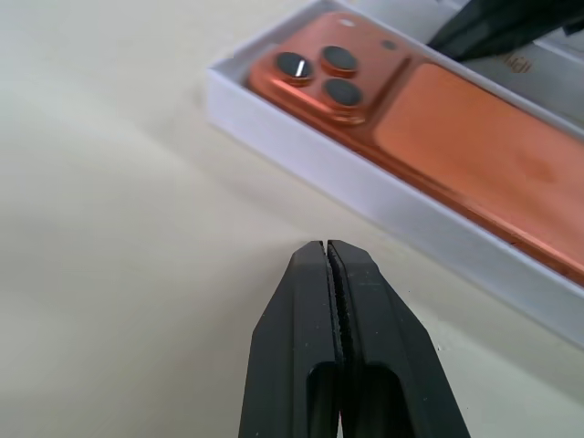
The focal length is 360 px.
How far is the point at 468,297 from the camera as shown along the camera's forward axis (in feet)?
0.36

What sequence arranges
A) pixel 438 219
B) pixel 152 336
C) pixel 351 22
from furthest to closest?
pixel 351 22
pixel 438 219
pixel 152 336

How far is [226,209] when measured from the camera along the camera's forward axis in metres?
0.11

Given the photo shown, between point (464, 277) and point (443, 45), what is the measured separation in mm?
121

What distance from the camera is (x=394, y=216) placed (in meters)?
0.11

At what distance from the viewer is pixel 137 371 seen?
7.8 centimetres

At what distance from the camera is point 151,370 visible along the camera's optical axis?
3.09 inches

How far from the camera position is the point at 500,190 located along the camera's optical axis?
113mm

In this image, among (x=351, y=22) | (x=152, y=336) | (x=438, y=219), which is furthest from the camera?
(x=351, y=22)

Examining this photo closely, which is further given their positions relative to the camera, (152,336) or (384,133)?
(384,133)

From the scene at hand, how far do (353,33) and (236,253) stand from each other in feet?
0.34

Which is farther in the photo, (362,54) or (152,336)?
(362,54)

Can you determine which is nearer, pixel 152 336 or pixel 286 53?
pixel 152 336

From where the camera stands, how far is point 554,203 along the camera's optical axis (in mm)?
116

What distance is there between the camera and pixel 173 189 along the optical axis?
0.352ft

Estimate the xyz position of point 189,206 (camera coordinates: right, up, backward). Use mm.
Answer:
(-30, 5, -105)

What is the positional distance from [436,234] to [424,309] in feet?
0.08

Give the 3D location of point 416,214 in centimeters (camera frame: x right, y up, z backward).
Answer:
(3.8, 0.2, -10.9)

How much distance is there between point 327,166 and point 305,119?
16 mm

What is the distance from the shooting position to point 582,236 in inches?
4.33

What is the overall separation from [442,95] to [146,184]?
0.372 feet

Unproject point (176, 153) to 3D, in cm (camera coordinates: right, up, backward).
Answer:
(-3.7, 2.2, -11.5)

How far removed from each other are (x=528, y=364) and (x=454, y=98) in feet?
0.32
